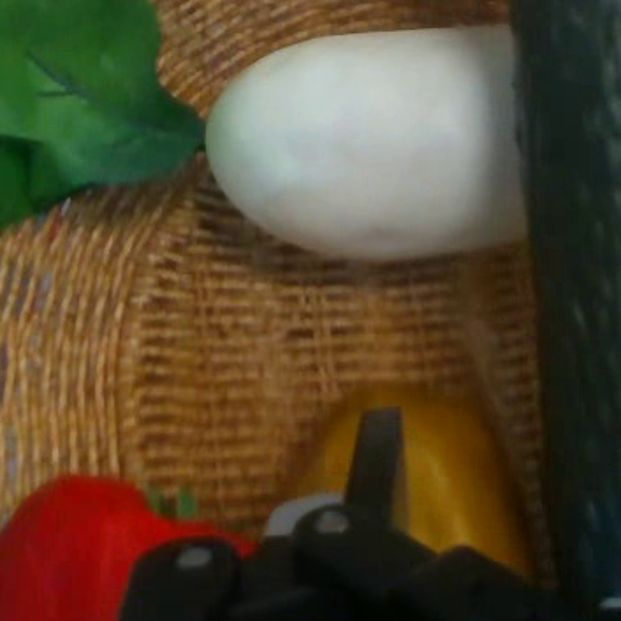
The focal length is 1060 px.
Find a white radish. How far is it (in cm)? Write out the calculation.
Pixel: (365, 146)
Opposite edges: (356, 33), (370, 260)
Size in the image = sqrt((370 - 356)^2 + (260 - 33)^2) = 227 px
Actual size: about 5.9 cm
Distance from the camera = focal length * actual size / size in the image = 1060 * 5.9 / 227 = 27.6 cm
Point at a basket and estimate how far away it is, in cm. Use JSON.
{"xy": [134, 335], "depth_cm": 30.8}
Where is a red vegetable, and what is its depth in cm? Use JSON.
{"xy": [44, 595], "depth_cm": 23.6}
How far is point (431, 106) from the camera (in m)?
0.262
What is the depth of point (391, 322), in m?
0.305
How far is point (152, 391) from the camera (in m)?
0.304
